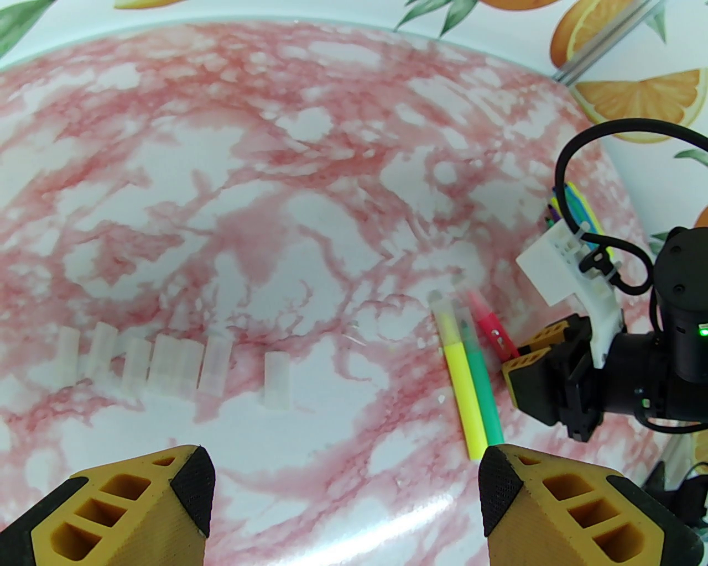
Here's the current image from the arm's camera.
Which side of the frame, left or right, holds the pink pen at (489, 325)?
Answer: Right
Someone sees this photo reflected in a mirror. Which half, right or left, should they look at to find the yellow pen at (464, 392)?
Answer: Left
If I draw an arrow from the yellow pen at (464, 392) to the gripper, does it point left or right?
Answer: Left
